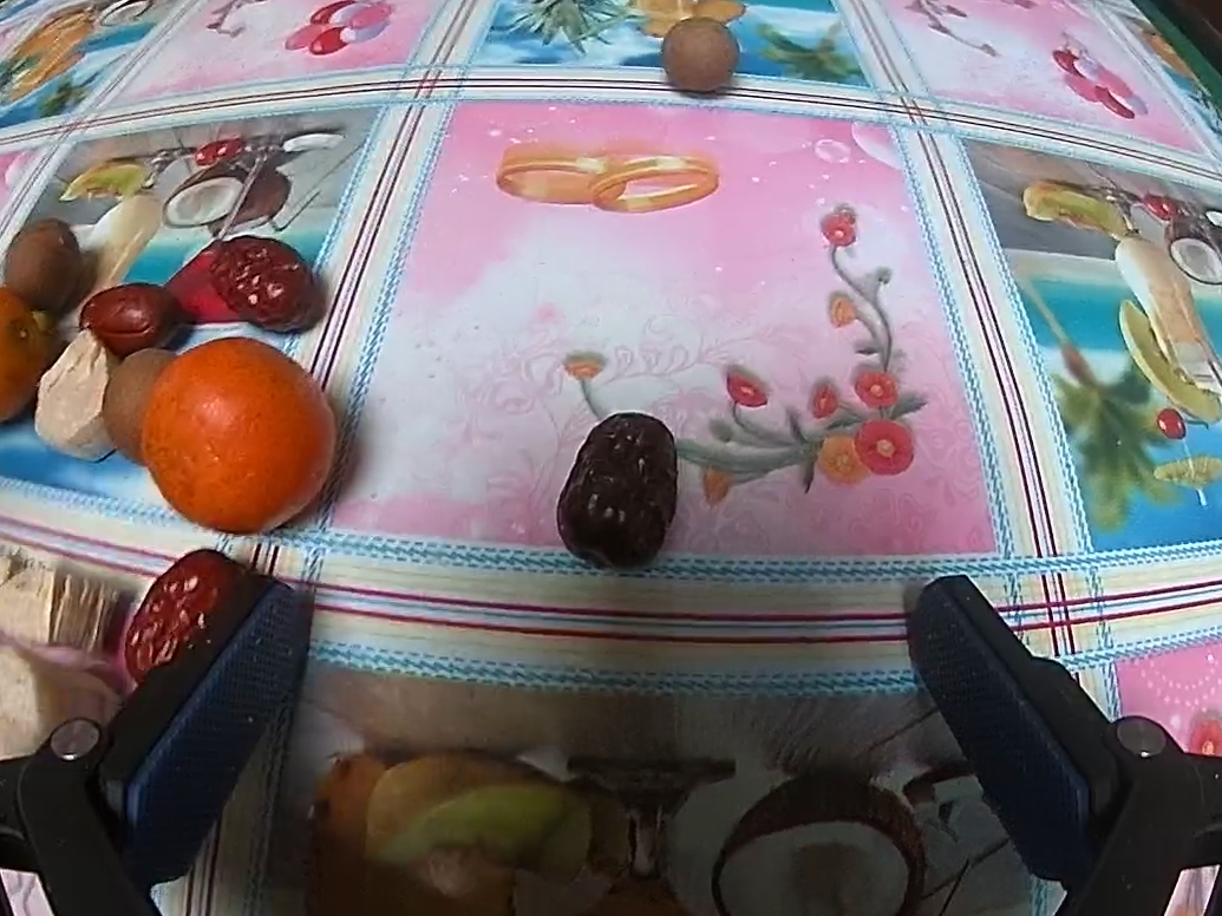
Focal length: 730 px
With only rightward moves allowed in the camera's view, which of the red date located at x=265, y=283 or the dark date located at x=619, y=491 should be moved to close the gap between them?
the red date
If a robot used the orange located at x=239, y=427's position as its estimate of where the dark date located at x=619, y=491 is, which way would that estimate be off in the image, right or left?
left
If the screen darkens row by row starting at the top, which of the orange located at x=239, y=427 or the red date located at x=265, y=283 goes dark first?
the red date
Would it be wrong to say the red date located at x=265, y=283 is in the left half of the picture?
no
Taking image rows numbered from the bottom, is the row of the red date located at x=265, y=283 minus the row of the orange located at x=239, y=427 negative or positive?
positive
